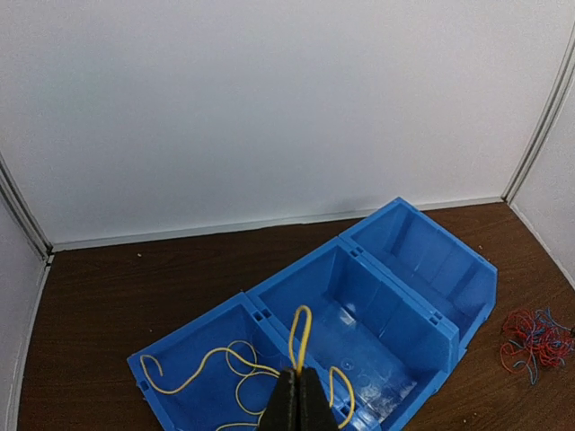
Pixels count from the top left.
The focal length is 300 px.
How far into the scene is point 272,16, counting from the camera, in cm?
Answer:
35.0 centimeters
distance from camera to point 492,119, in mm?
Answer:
550 millimeters
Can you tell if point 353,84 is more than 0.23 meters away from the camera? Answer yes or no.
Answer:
yes
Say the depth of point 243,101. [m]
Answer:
0.429 meters
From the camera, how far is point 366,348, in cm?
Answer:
40.4 centimeters
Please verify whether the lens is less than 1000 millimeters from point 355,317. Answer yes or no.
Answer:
yes
